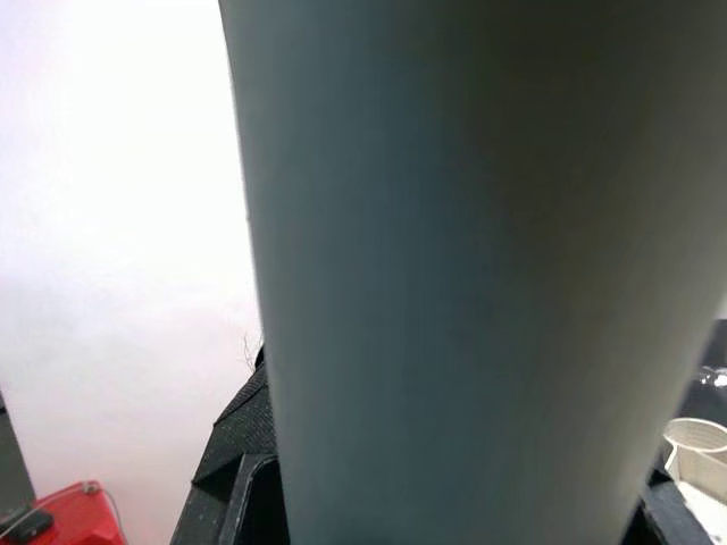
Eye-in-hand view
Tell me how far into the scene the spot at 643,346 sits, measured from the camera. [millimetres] 51
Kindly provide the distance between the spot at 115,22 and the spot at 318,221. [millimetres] 1012
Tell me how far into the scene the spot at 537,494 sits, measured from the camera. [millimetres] 57
